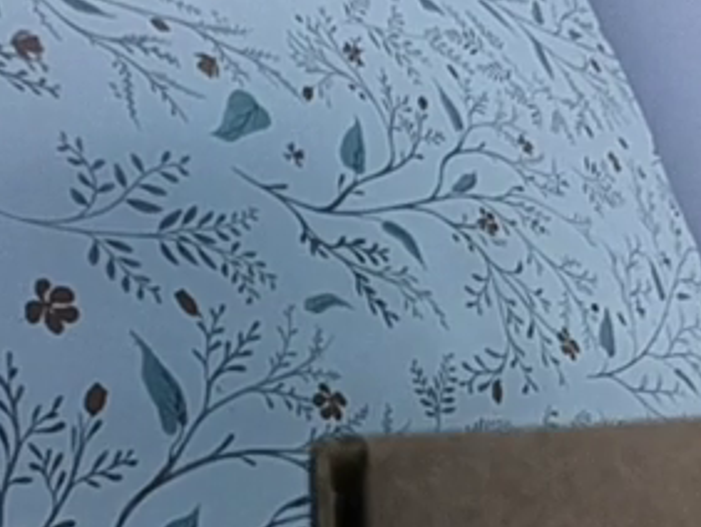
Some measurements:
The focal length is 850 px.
ok so point column 426, row 354 and point column 682, row 145, which one is further away from the camera in this shot
Answer:
Point column 682, row 145.
Need depth of point column 543, row 279 from the camera.
Answer:
17.1 inches.
Who is nearer to the camera, point column 682, row 73 or point column 423, row 115?
Answer:
Point column 423, row 115.
So how far away from us is point column 577, row 85 in this picture?
Answer:
23.5 inches.
Tell me how far into the scene point column 356, row 401 sits, measured from the camera.
Answer:
11.9 inches.
Estimate, in the real 3D scene, the distance from point column 356, row 401 to point column 577, row 85.
Answer:
15.0 inches.
If you measured straight from point column 682, row 145 to point column 426, row 354 with a ruler, what would you get?
Answer:
18.9 inches.
